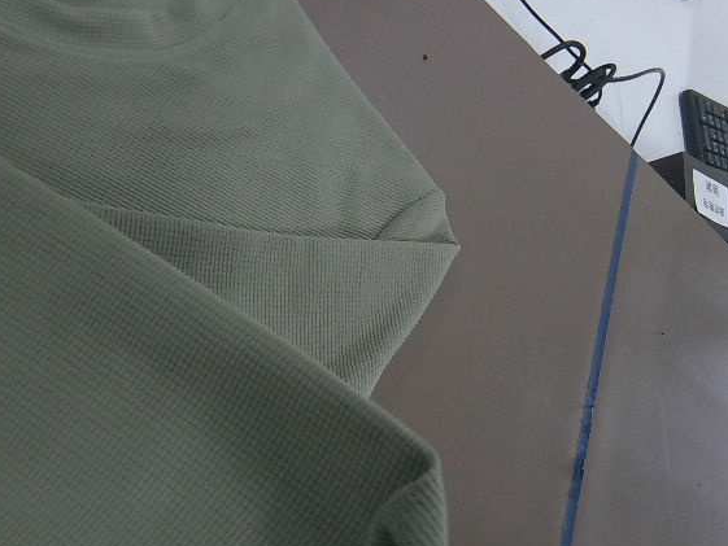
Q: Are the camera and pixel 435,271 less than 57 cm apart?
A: yes
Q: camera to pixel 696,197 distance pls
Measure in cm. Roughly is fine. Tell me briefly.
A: The camera's distance to pixel 696,197 comes out to 63 cm.
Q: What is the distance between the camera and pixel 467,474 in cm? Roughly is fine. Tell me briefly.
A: In camera coordinates, pixel 467,474 has a depth of 34 cm.
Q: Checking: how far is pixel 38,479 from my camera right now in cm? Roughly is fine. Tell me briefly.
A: Along the camera's viewing axis, pixel 38,479 is 19 cm out.
